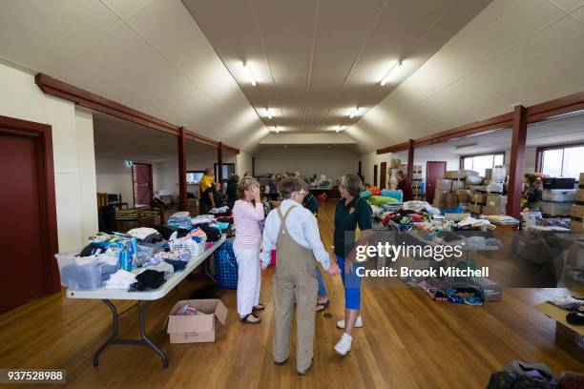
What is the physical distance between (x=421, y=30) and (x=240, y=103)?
4.69m

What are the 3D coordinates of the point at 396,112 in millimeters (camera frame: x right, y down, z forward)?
(2866, -2238, 7160)

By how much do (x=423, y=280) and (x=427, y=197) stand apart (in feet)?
29.5

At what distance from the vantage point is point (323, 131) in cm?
1212

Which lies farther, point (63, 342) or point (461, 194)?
point (461, 194)

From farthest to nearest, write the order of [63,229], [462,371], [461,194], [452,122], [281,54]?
[461,194] → [452,122] → [281,54] → [63,229] → [462,371]

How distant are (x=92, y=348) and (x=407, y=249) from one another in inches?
148

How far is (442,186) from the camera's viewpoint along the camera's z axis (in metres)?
8.74

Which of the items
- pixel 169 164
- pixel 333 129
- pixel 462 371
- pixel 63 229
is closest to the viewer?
pixel 462 371

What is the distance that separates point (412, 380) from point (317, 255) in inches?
47.2

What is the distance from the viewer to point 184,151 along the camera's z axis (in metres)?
6.37

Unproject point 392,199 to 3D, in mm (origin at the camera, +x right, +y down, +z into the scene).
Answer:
(2061, 107, 5344)

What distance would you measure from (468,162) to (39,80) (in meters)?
13.9

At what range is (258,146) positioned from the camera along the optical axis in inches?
538

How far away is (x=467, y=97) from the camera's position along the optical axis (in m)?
4.71

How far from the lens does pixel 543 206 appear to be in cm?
568

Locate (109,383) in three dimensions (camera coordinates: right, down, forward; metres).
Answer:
(-1.32, 1.37, 1.88)

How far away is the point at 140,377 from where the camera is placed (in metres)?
1.95

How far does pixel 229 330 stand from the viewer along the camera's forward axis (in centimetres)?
254

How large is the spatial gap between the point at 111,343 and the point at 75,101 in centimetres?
290

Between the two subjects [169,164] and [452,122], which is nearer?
[452,122]

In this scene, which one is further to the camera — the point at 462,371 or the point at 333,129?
the point at 333,129

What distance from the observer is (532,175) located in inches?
247
